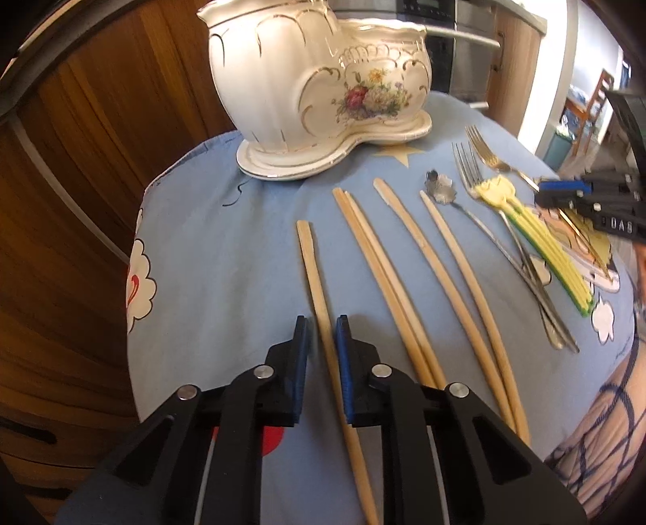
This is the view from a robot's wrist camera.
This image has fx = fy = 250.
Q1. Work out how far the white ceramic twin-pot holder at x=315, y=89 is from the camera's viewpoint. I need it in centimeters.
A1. 12.0 centimetres

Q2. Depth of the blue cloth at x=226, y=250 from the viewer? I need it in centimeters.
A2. 15.9 centimetres

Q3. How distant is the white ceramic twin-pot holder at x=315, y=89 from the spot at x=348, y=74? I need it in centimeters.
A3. 2.8 centimetres

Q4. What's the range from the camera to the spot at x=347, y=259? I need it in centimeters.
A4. 14.9 centimetres

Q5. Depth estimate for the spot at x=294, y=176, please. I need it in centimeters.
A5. 17.0 centimetres

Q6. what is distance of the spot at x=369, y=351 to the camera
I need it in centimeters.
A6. 9.1 centimetres

